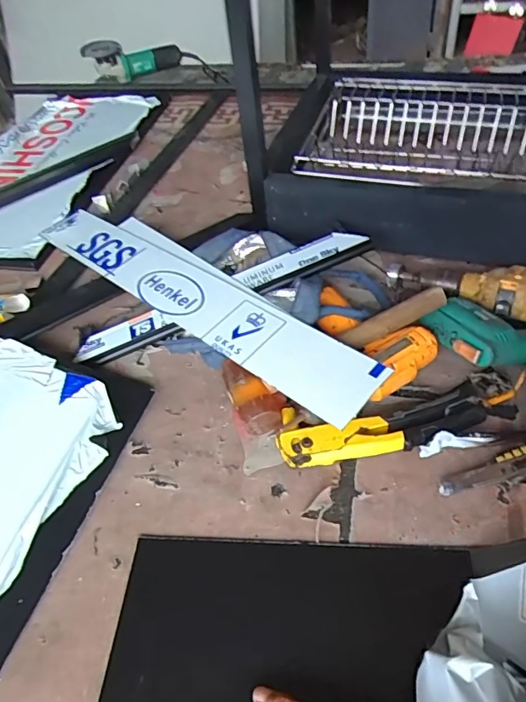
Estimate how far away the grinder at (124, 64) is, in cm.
137.7
